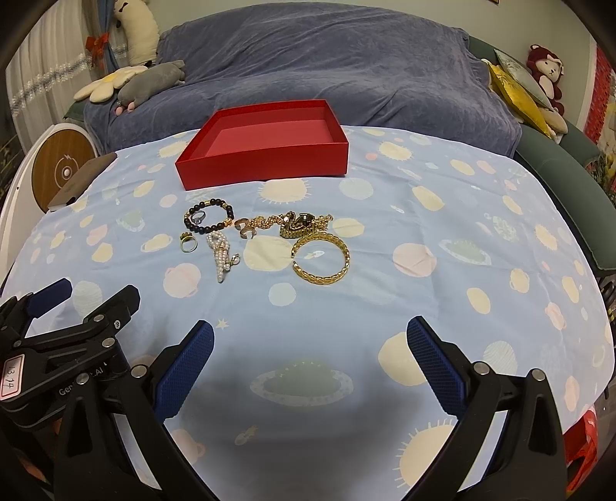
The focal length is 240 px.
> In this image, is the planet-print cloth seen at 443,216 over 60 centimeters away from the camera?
No.
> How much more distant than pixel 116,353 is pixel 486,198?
Around 23.1 centimeters.
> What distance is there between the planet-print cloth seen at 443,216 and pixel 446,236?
Around 3.6 centimeters.
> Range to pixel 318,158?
Around 29.8 centimeters.
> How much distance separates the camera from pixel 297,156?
Around 29.4 centimeters.
